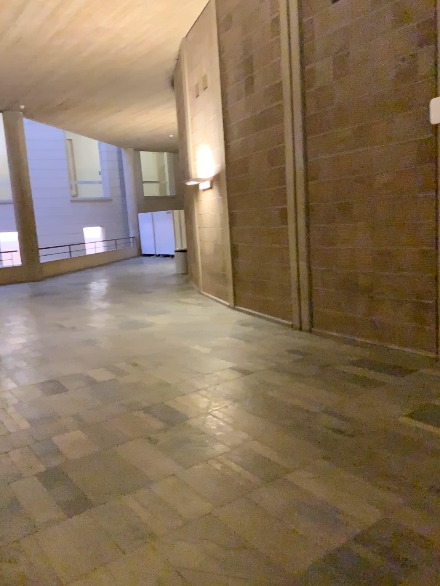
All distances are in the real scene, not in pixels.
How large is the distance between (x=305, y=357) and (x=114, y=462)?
2488 mm

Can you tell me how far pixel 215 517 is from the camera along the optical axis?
242cm

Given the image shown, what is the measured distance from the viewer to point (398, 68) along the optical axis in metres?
4.53

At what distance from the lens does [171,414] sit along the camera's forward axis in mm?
3738

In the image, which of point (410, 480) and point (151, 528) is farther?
point (410, 480)

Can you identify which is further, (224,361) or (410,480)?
(224,361)

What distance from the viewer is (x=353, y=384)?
4.09 metres

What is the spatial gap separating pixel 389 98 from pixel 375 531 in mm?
3889

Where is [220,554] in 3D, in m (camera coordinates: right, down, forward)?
(0.00, 1.19, 2.16)

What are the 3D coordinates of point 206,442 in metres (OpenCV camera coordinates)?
(-0.08, 1.03, 3.24)

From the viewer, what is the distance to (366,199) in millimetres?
4988

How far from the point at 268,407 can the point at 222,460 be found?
2.80 ft

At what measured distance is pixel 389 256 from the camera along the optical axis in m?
4.88

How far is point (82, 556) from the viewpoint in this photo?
7.21 ft

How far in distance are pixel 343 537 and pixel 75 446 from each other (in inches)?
73.5

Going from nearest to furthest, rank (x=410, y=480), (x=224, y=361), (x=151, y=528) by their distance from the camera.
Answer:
(x=151, y=528), (x=410, y=480), (x=224, y=361)

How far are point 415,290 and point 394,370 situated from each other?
2.82 ft

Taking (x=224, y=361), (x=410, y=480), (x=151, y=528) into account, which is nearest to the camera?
(x=151, y=528)

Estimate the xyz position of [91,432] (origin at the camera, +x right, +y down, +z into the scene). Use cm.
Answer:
(-91, 104, 348)

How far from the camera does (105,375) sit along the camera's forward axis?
4.77 m

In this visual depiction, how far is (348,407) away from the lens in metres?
3.63

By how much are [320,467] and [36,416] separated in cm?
226
